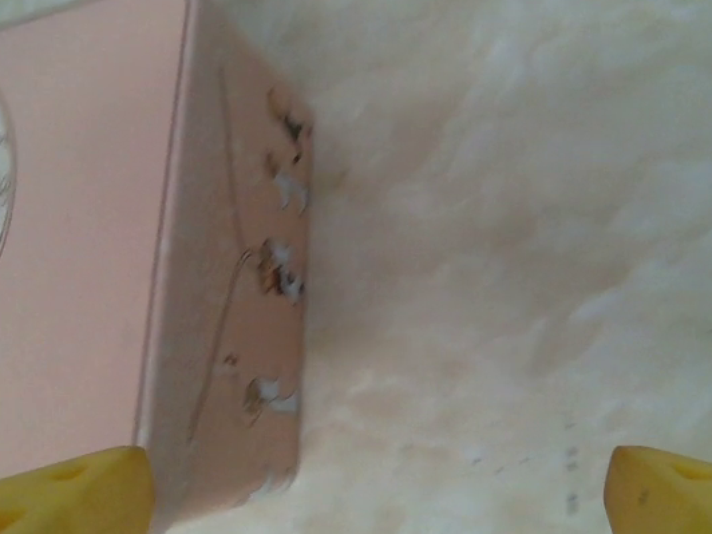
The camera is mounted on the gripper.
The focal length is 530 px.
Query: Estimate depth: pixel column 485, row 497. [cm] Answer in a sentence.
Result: Looking through the camera, pixel column 485, row 497 is about 18.0 centimetres away.
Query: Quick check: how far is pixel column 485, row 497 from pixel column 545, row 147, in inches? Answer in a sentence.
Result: In the real scene, pixel column 485, row 497 and pixel column 545, row 147 are separated by 5.2 inches, point to point.
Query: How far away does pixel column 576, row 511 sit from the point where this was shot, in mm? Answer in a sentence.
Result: The range from the camera to pixel column 576, row 511 is 168 millimetres.
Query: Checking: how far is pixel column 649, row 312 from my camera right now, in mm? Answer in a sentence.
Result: In this image, the depth of pixel column 649, row 312 is roughly 174 millimetres.
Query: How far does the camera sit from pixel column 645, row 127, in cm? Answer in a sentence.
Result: The range from the camera to pixel column 645, row 127 is 18.8 centimetres.
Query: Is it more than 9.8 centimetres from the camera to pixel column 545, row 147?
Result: yes
